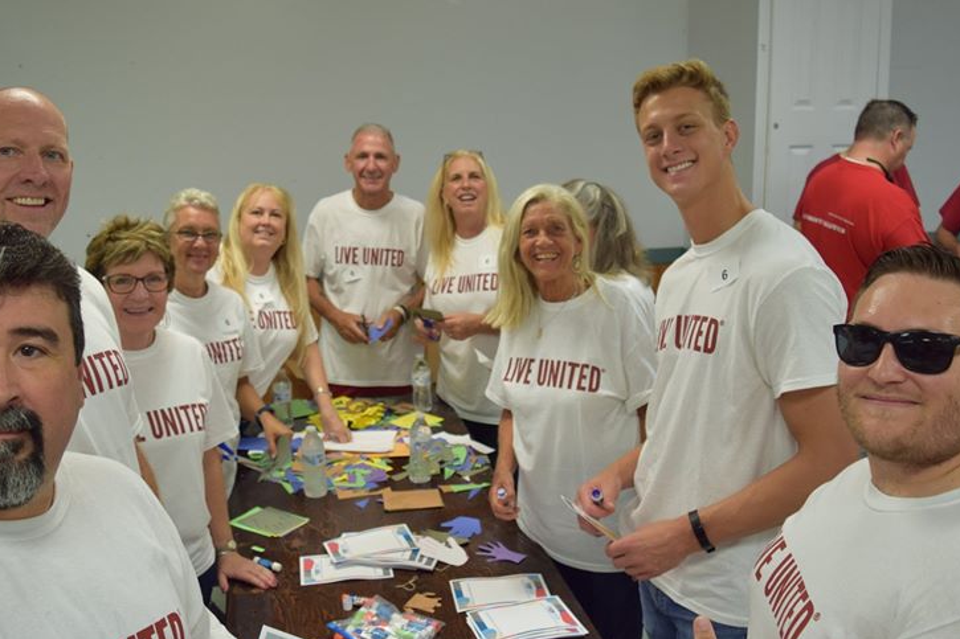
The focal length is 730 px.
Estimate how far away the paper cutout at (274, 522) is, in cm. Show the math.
Edge pixels: (231, 524), (309, 520)
Real span ~ 23.9 cm
Span in pixels = sqrt((309 - 231)**2 + (524 - 520)**2) = 78 px
Distance from the camera = focal length * real span / span in pixels = 730 * 23.9 / 78 = 223.7 cm
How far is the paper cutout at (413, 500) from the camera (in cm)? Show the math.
Edge pixels: (381, 500), (443, 500)
Real span ~ 19.7 cm
Span in pixels = 443 - 381 = 62 px
Distance from the camera = focal length * real span / span in pixels = 730 * 19.7 / 62 = 232.0 cm
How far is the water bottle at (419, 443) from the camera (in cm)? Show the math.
Edge pixels: (419, 412), (419, 484)
Real span ~ 25.0 cm
Span in pixels = 484 - 412 = 72 px
Distance from the camera = focal length * real span / span in pixels = 730 * 25.0 / 72 = 253.5 cm
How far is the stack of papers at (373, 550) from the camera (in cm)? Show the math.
Edge pixels: (326, 553), (433, 558)
Real span ~ 29.1 cm
Span in pixels = sqrt((433 - 326)**2 + (558 - 553)**2) = 107 px
Distance from the camera = focal length * real span / span in pixels = 730 * 29.1 / 107 = 198.5 cm
